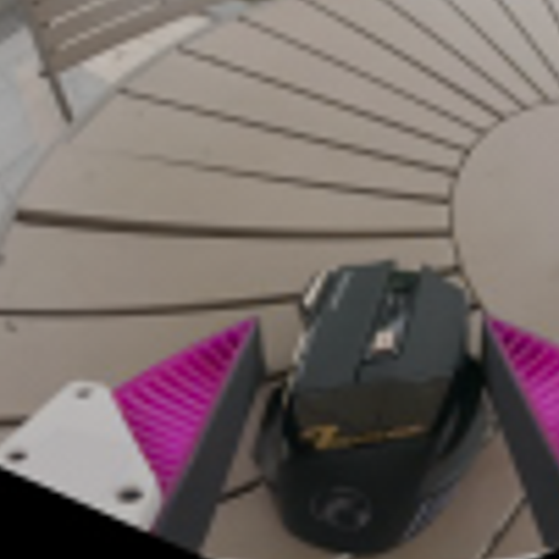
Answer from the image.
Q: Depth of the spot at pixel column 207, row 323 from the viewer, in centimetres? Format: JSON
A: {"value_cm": 23}
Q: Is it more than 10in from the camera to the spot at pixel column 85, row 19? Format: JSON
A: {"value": true}
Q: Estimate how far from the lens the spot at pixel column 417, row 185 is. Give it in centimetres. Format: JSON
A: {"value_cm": 27}
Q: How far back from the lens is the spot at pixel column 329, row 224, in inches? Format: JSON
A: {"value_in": 10}
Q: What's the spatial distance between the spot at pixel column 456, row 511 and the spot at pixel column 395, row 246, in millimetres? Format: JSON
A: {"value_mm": 138}
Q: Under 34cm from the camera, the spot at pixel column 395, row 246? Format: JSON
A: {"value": true}
